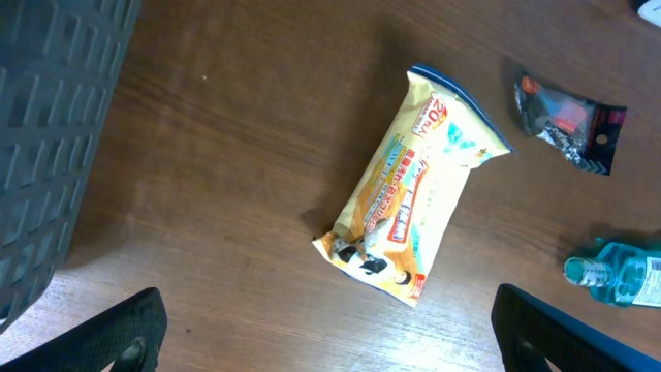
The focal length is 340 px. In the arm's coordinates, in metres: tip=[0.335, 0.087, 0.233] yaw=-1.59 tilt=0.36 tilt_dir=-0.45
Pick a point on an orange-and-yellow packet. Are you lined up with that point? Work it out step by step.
Orange-and-yellow packet: pixel (382, 242)
Going straight down, the gripper lands at: (292, 187)
Gap right in the image ≈ 0.077 m
Gap up in the image ≈ -0.042 m
Image right, in the arm's axes = (cos(yaw), sin(yaw)) = (cos(-1.59), sin(-1.59)) = (-0.019, -1.000)
Image up, in the arm's axes = (-sin(yaw), cos(yaw)) = (1.000, -0.019)
Move = gap right × image right + gap up × image up = 0.077 × (-0.019, -1.000) + (-0.042) × (1.000, -0.019) = (-0.043, -0.076) m
New position = tip + move = (0.335, 0.087) + (-0.043, -0.076) = (0.292, 0.011) m
Distance to move = √((-0.043)² + (-0.076)²) = 0.087 m
Lined up (within 0.02 m)? 0.087 ≥ 0.02, so no
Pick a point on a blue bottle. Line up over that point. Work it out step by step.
Blue bottle: pixel (621, 275)
Going straight down, the gripper lands at: (292, 187)
Gap right in the image ≈ 0.359 m
Gap up in the image ≈ -0.096 m
Image right, in the arm's axes = (cos(yaw), sin(yaw)) = (cos(-1.59), sin(-1.59)) = (-0.019, -1.000)
Image up, in the arm's axes = (-sin(yaw), cos(yaw)) = (1.000, -0.019)
Move = gap right × image right + gap up × image up = 0.359 × (-0.019, -1.000) + (-0.096) × (1.000, -0.019) = (-0.103, -0.357) m
New position = tip + move = (0.335, 0.087) + (-0.103, -0.357) = (0.232, -0.270) m
Distance to move = √((-0.103)² + (-0.357)²) = 0.372 m
Lined up before the move (within 0.02 m)? 0.372 ≥ 0.02, so no
